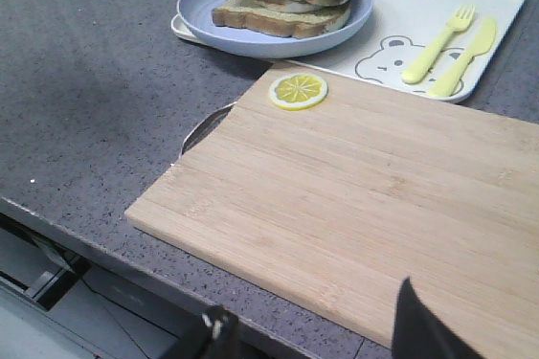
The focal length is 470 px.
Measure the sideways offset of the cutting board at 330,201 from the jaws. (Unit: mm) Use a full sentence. Laterally, the cutting board at 330,201 lies away from the gripper tips by 17 millimeters to the right.
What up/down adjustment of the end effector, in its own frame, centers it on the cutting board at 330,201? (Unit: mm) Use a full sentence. In the gripper's frame, the vertical correction needed to align with the cutting board at 330,201 is 56 millimeters down.
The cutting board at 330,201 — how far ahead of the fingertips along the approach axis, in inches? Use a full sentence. Depth-wise, along the approach, the cutting board at 330,201 lies in front of the fingers by 10.0 inches.
